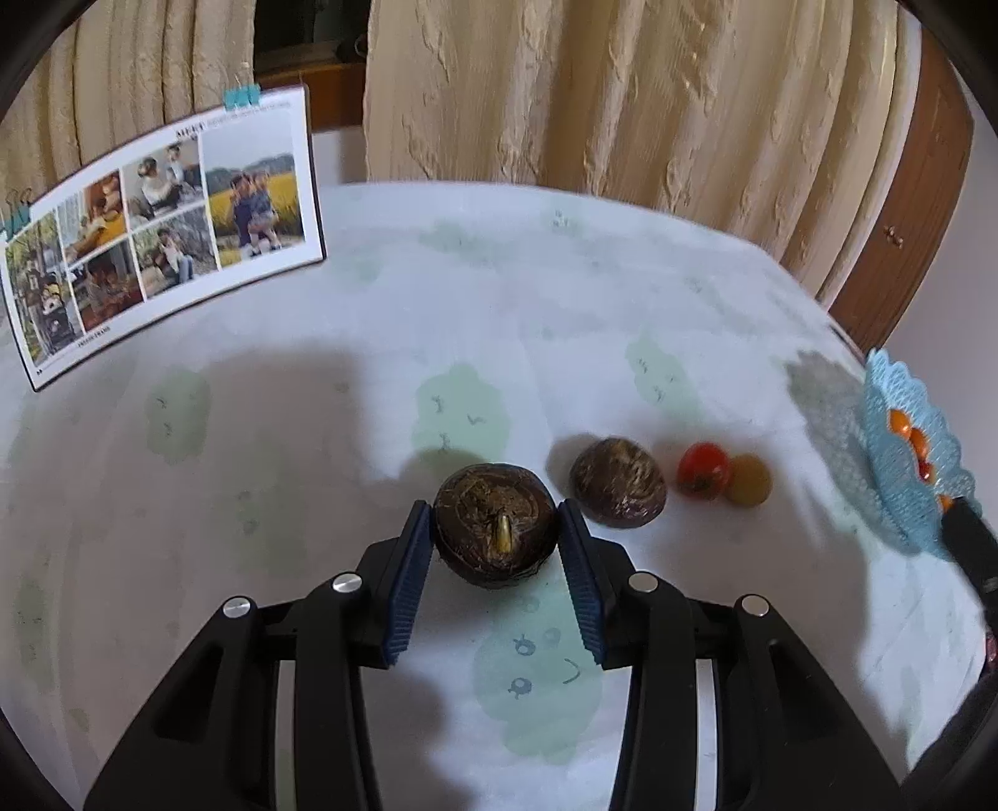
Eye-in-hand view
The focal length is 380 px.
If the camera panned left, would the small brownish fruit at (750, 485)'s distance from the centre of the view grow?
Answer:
yes
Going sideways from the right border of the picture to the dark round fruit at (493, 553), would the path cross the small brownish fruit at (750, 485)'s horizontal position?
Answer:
yes
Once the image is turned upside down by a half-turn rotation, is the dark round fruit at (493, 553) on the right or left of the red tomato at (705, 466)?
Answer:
right
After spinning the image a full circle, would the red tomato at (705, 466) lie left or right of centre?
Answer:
right
